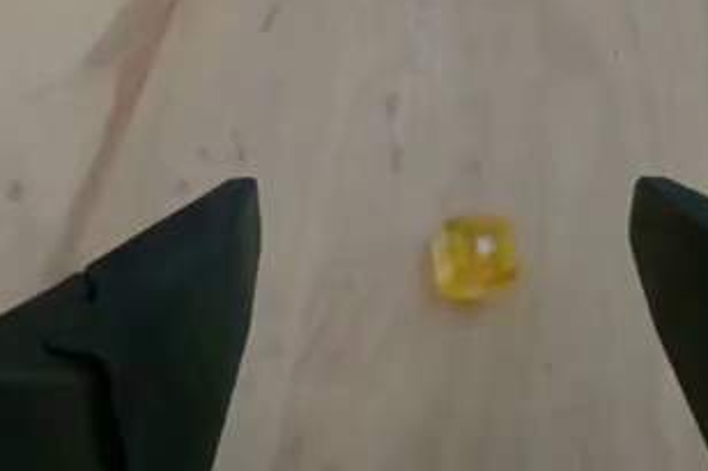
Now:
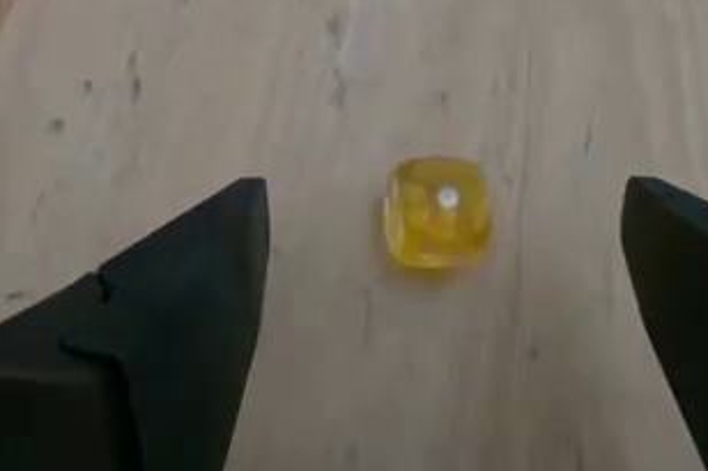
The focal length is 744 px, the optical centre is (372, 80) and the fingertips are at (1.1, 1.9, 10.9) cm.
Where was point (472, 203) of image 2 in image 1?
[503, 248]
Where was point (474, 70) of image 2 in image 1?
[502, 140]
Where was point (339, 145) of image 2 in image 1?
[397, 202]
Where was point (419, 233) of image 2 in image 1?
[463, 271]
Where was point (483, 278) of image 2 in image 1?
[512, 307]
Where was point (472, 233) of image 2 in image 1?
[503, 271]
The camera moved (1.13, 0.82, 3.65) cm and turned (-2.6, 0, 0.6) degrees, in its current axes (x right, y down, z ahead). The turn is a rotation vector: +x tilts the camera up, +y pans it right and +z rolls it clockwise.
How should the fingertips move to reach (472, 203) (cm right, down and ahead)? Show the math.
In image 1: (503, 248)
Lens distortion: small
Corrected for the turn = (503, 248) rotated by (2.6, 0, -0.6) degrees = (503, 211)
Shift in x = 503 - 472 = 31 px
Pixels from centre = 503 - 372 = 131 px
Depth = (focal length * move right - pixels from centre * move ahead) / shift = (744 * 1.13 - 131 * 3.65) / 31 = (840.72 - 478.15) / 31 = 362.57 / 31 = 11.7 cm
Right of the camera = (x - centre x) * depth / focal length = (472 - 372) * 11.7 / 744 = 1.6 cm
Down from the camera = (y - centre y) * depth / focal length = (203 - 80) * 11.7 / 744 = 1.9 cm
From the fingertips = (right, down, depth) - fingertips = (1.6, 1.9, 11.7) - (1.1, 1.9, 10.9) = (0.5, 0.0, 0.8) cm
If I closed now, would that point be between the fingertips? maybe
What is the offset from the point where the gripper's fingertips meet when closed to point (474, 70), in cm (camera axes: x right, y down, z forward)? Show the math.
In image 1: (502, 140)
Lens distortion: small
Corrected for the turn = (502, 140) rotated by (2.6, 0, -0.6) degrees = (502, 105)
Shift in y = 105 - 70 = 35 px
Pixels from centre = 105 - 80 = 25 px
Depth = (focal length * move down - pixels from centre * move ahead) / shift = (744 * 0.82 - 25 * 3.65) / 35 = (610.08 - 91.25) / 35 = 518.83 / 35 = 14.8 cm
Right of the camera = (x - centre x) * depth / focal length = (474 - 372) * 14.8 / 744 = 2.0 cm
Down from the camera = (y - centre y) * depth / focal length = (70 - 80) * 14.8 / 744 = -0.2 cm
From the fingertips = (right, down, depth) - fingertips = (2.0, -0.2, 14.8) - (1.1, 1.9, 10.9) = (0.9, -2.1, 3.9) cm
If I closed now, would that point be between the fingertips? no
